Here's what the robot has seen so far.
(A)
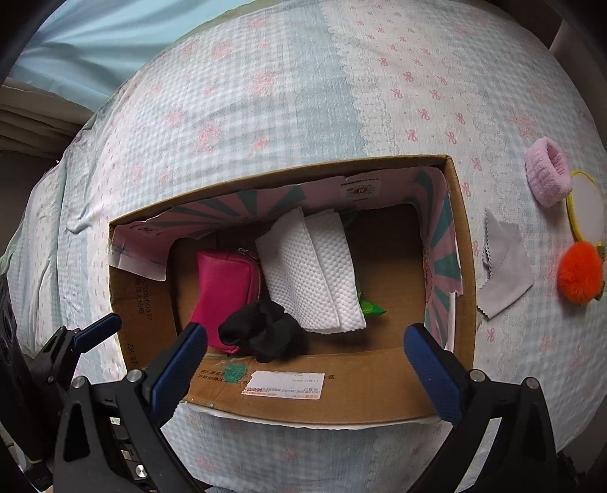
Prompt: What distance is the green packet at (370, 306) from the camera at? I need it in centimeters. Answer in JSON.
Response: {"result_cm": 19.0}

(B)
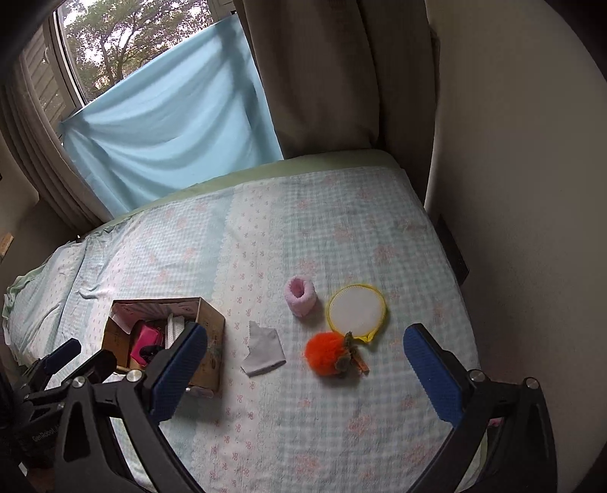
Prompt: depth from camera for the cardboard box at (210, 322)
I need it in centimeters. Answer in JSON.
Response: {"result_cm": 41.8}

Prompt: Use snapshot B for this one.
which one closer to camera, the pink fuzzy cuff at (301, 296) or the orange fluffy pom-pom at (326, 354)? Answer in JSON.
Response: {"result": "orange fluffy pom-pom"}

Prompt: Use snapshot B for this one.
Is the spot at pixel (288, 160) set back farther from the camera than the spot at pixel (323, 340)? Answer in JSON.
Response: {"result": true}

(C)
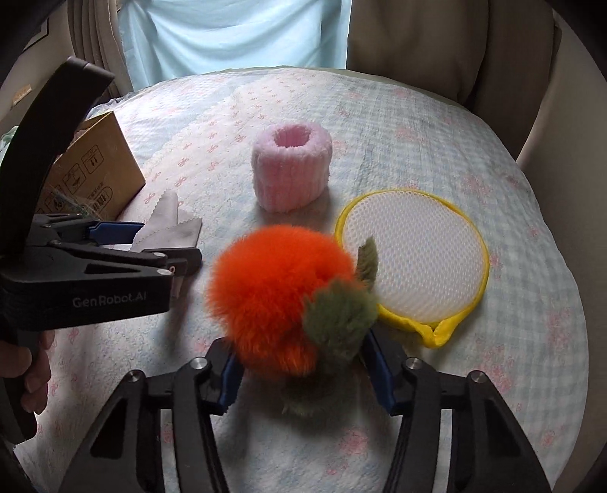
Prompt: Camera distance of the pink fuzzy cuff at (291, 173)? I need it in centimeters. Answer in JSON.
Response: {"result_cm": 14.0}

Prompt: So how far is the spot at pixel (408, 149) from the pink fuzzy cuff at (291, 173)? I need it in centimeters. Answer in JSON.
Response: {"result_cm": 16.6}

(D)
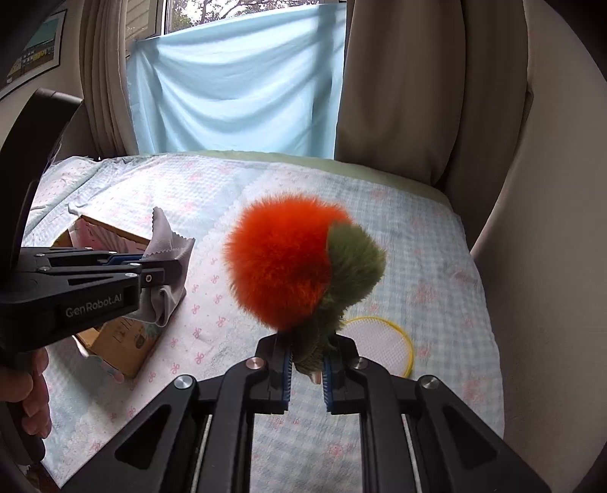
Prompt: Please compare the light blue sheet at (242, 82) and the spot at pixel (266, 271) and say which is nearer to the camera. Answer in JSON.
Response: {"result": "spot at pixel (266, 271)"}

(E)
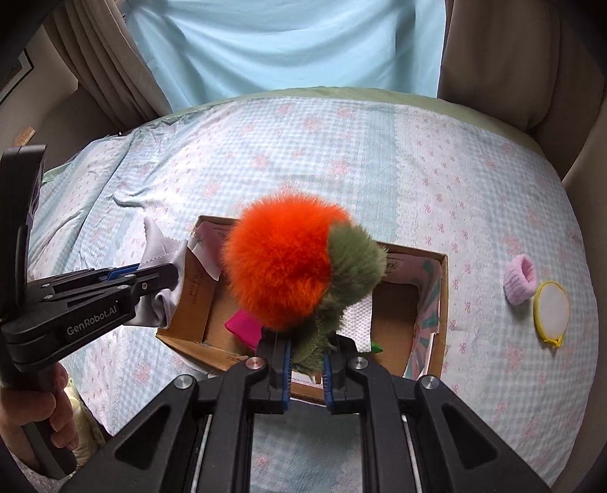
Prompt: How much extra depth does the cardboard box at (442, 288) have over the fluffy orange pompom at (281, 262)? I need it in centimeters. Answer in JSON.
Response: {"result_cm": 11.8}

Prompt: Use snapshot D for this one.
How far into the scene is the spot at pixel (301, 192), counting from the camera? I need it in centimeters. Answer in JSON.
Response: {"result_cm": 53.3}

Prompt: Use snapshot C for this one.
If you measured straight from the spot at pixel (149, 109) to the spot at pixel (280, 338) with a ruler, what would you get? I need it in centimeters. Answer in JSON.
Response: {"result_cm": 62.3}

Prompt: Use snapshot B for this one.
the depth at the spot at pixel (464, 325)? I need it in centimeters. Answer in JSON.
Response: {"result_cm": 33.3}

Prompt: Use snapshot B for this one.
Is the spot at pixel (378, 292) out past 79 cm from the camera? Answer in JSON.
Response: {"result": false}

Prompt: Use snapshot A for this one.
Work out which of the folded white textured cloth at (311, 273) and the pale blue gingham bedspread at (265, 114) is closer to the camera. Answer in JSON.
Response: {"result": "folded white textured cloth"}

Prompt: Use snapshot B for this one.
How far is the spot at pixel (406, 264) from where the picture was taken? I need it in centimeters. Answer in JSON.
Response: {"result_cm": 45.1}

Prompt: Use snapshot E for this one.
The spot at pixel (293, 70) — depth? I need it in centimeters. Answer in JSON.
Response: {"result_cm": 69.4}

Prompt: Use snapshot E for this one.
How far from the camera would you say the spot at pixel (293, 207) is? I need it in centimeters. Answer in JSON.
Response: {"result_cm": 9.6}

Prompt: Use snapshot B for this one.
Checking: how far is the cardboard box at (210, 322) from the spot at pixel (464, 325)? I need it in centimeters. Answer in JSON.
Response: {"result_cm": 48.0}

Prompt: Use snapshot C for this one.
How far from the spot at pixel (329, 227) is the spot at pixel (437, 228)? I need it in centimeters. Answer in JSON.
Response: {"result_cm": 7.5}

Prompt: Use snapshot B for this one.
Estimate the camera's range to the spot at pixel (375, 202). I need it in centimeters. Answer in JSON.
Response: {"result_cm": 56.8}

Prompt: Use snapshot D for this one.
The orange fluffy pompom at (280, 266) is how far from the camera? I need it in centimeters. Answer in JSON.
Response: {"result_cm": 8.6}

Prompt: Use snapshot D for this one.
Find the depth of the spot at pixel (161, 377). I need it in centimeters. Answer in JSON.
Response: {"result_cm": 22.8}

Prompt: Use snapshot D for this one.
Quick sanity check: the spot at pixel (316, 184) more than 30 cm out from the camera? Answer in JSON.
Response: {"result": true}

